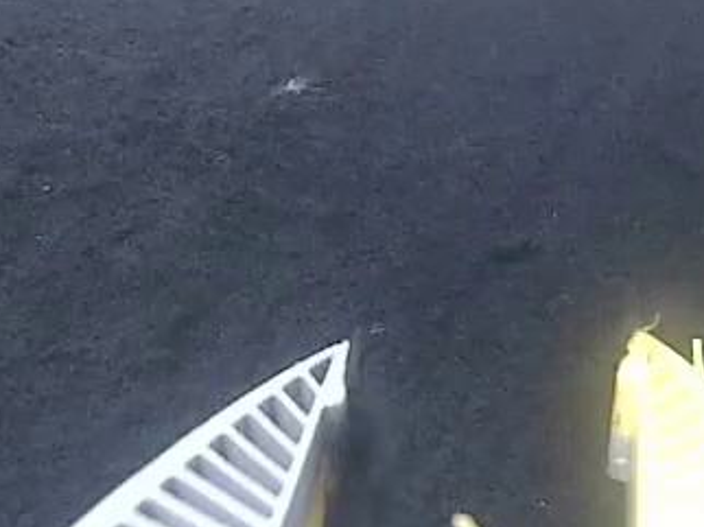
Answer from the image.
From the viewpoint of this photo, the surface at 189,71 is 28.8 centimeters away.
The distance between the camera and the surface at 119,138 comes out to 27.0 centimeters.
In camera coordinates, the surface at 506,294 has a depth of 24.8 centimeters.
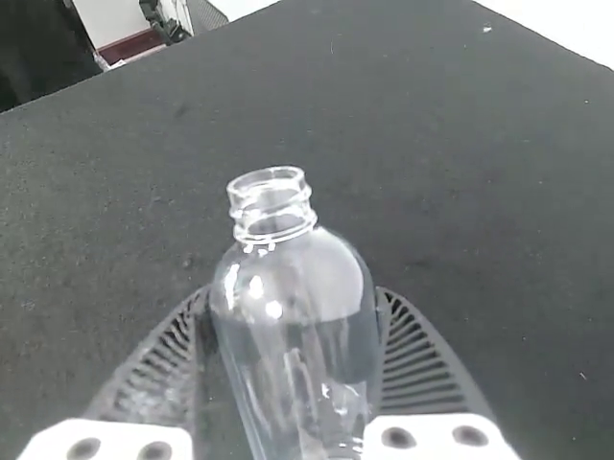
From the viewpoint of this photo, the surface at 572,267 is 24.7 centimeters away.
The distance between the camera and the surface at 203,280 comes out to 26.9 centimeters.
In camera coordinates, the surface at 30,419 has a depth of 23.8 centimeters.
